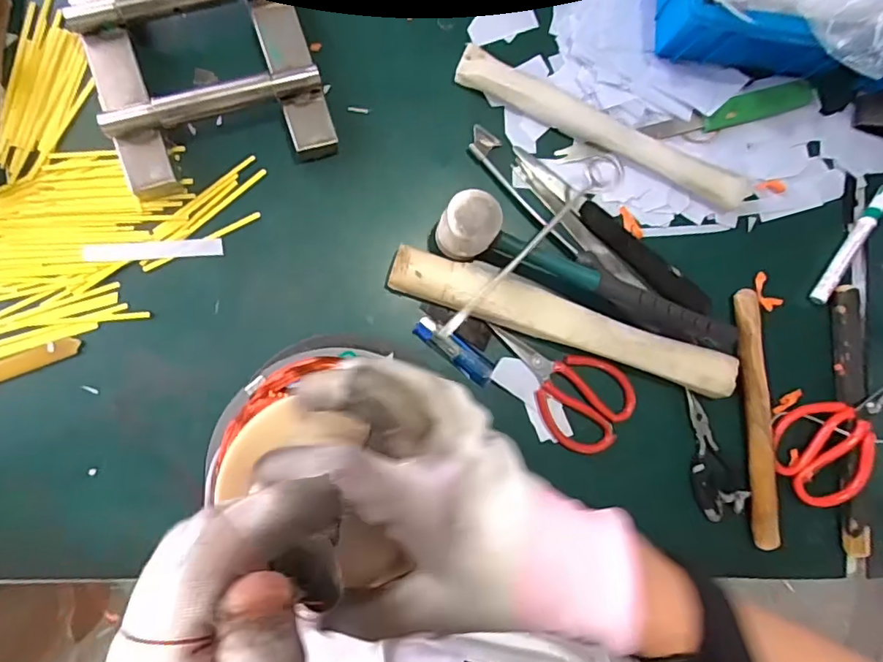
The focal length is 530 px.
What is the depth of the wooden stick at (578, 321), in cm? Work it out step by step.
Edge pixels: (392, 260), (737, 378)
Real size across the view ≈ 33.8 cm
Apparent size = √((737 - 392)² + (378 - 260)²) = 365 px
Depth = focal length × real size / apparent size = 530 × 33.8 / 365 = 49.1 cm
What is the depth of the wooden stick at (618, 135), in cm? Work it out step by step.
Edge pixels: (459, 60), (744, 201)
Real size across the view ≈ 30.3 cm
Apparent size = √((744 - 459)² + (201 - 60)²) = 318 px
Depth = focal length × real size / apparent size = 530 × 30.3 / 318 = 50.5 cm
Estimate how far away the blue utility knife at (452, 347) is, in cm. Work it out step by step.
Edge pixels: (418, 321), (490, 378)
Real size across the view ≈ 8.5 cm
Apparent size = √((490 - 418)² + (378 - 321)²) = 92 px
Depth = focal length × real size / apparent size = 530 × 8.5 / 92 = 49.0 cm
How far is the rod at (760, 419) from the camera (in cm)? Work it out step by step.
Edge pixels: (747, 288), (768, 551)
Real size across the view ≈ 25.7 cm
Apparent size = √((768 - 747)² + (551 - 288)²) = 264 px
Depth = focal length × real size / apparent size = 530 × 25.7 / 264 = 51.6 cm
